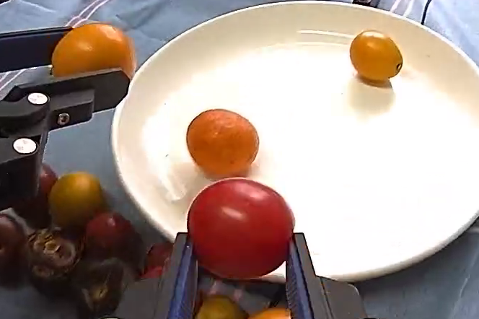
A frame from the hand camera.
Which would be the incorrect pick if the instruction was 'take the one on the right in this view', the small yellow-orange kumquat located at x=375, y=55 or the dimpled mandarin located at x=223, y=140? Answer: the dimpled mandarin
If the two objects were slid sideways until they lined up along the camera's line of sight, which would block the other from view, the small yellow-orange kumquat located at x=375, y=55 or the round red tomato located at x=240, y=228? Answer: the round red tomato
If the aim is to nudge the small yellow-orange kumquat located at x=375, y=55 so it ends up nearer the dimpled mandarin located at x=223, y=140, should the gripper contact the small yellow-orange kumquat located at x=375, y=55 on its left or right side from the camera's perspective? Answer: right
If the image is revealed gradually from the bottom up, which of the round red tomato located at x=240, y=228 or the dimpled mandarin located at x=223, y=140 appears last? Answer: the dimpled mandarin
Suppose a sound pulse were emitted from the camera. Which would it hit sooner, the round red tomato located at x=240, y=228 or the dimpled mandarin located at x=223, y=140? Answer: the round red tomato
